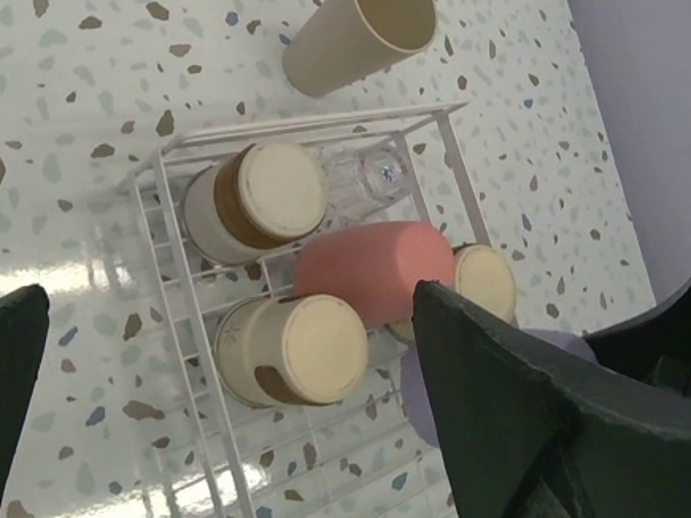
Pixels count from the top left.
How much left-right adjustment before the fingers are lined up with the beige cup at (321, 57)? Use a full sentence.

Taken left-right from the claw, the beige cup at (321, 57) is located 5.8 cm to the right.

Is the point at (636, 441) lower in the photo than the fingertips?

Yes.

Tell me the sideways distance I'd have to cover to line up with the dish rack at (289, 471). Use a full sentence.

Relative to the jaws, the side-to-side position of the dish rack is 2.7 cm to the right.

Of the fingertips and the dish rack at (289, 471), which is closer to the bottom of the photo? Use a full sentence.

The dish rack at (289, 471) is closer to the bottom edge than the fingertips.

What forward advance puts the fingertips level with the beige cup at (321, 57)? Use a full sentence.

Only counting the approach direction, the beige cup at (321, 57) is forward of the fingertip plane by 35.4 cm.

